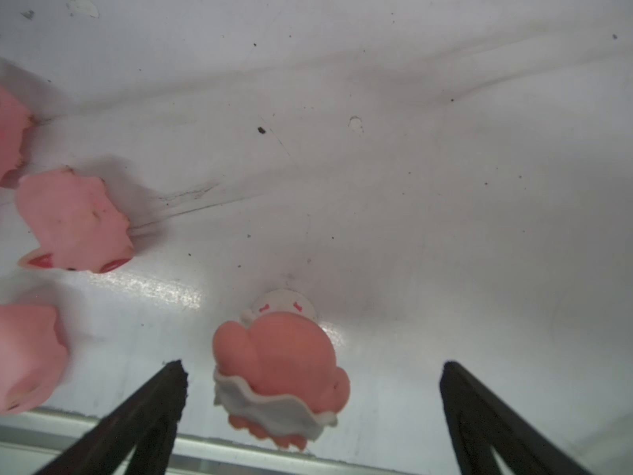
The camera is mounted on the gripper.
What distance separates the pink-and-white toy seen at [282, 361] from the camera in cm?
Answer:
9.6
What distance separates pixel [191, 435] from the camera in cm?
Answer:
14.6
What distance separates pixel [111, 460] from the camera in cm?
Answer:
6.3
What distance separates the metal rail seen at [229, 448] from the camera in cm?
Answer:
15.1
